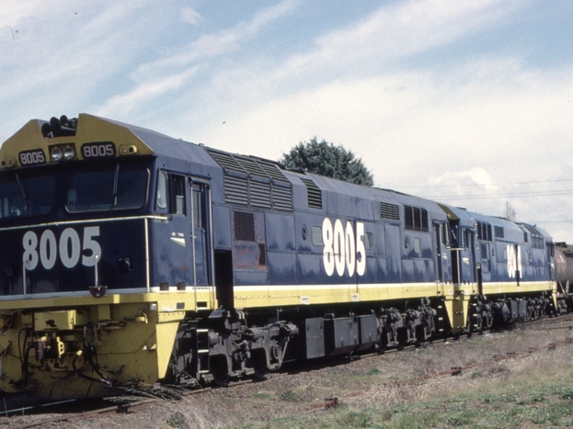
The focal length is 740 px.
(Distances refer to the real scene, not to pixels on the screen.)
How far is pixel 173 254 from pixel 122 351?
70.6 inches

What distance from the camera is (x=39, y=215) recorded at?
41.6 feet

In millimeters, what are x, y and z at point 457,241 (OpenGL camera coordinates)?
(6158, -961, -26678)

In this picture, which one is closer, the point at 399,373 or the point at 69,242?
the point at 69,242

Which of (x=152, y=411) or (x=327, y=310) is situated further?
(x=327, y=310)

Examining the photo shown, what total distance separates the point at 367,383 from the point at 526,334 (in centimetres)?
1375

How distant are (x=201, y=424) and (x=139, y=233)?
341cm

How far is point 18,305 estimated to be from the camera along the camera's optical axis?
12527mm

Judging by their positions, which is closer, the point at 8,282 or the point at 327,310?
the point at 8,282

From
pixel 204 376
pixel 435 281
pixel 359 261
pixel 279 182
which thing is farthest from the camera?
pixel 435 281

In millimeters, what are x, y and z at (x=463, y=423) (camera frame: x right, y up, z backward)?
(2241, -2650, -9404)

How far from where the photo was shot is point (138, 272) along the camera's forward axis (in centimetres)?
1202

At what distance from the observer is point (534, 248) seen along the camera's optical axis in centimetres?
3716

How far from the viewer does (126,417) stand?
11.3 metres

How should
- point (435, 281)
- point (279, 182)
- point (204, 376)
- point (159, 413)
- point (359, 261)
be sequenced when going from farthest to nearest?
point (435, 281) → point (359, 261) → point (279, 182) → point (204, 376) → point (159, 413)

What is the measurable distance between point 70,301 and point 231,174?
4.12m

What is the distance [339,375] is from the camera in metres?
16.6

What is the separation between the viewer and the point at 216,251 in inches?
551

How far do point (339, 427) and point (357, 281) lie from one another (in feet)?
33.0

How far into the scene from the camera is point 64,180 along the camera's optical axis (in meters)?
12.6

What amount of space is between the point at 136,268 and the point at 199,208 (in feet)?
6.44

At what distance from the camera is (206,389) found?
13756mm

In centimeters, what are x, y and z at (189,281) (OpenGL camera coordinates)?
(-169, -117, -1297)
